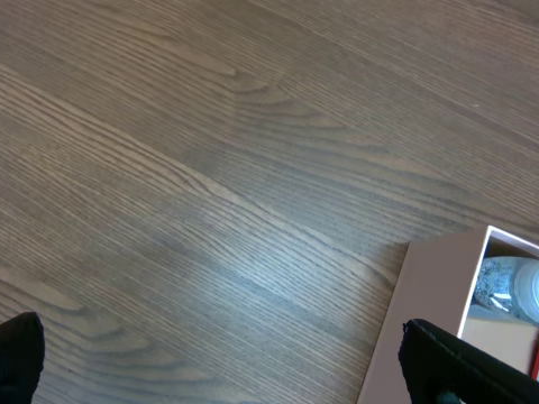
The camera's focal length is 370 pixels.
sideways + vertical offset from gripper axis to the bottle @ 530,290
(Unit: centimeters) 20.3 centimeters to the right, 8.6 centimeters down
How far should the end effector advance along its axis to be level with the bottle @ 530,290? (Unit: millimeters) 120 millimeters
